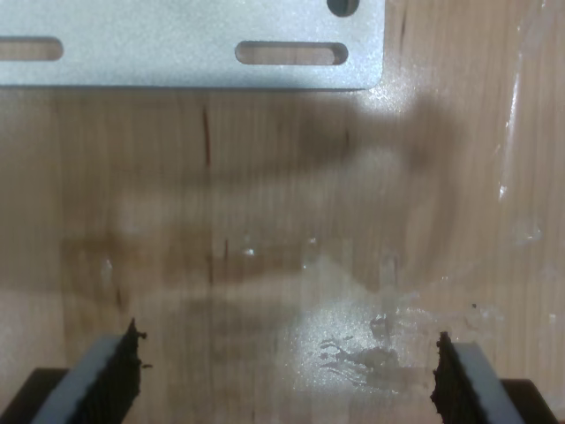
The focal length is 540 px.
What's the depth of pixel (508, 66) in this frame, in cm? Tell me briefly.
Answer:
17.1 cm, roughly.
How far into the scene is pixel (24, 95), counting from the camera, in cm? Answer in a sentence.
Answer:
It's roughly 15.5 cm from the lens.
distance from camera to pixel (261, 329), in cm? Tell me briefly.
Answer:
17.5 cm or so.
Find the distance between pixel (350, 84) and the camera. (Unit: cm) Answer in a sentence.
Answer:
It's about 16.0 cm away.
